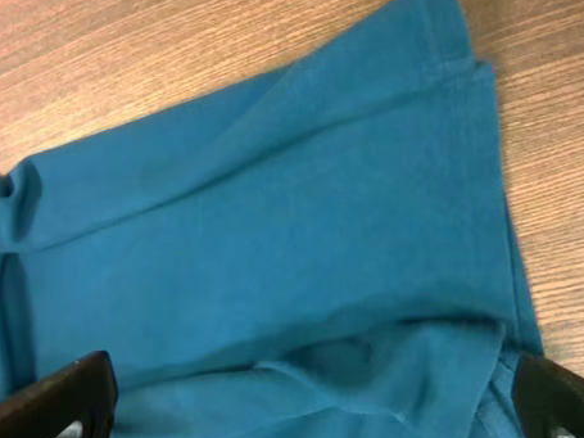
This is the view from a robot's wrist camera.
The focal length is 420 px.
The distance from the camera to the surface at column 523, row 245 is 0.221 m.
The image puts the surface at column 451, row 383 at a depth of 0.218 m.
Along the camera's viewing axis, the surface at column 226, row 162 is 0.275 m out.
In this image, the depth of the surface at column 580, row 326 is roughly 0.210 m.
The image puts the surface at column 266, row 329 at a depth of 0.266 m.
A straight line from the surface at column 580, row 326 to the surface at column 125, row 256 would be 0.288 m long.
Relative to the camera, the surface at column 565, row 192 sits at a depth of 0.215 m.
